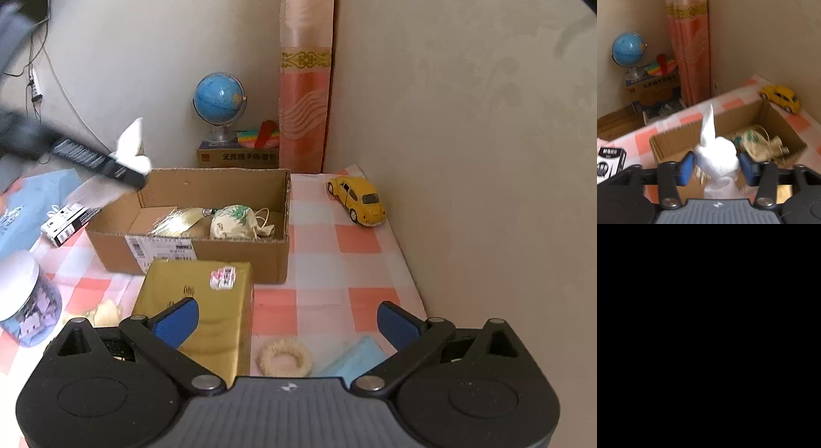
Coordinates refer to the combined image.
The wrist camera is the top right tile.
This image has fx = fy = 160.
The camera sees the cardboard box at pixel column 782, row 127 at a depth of 27.5 centimeters.
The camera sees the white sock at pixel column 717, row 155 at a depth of 13.1 centimeters.
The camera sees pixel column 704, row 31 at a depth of 69.1 centimeters.
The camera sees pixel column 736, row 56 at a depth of 59.9 centimeters.
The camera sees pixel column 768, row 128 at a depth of 31.5 centimeters.
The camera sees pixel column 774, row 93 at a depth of 38.7 centimeters.
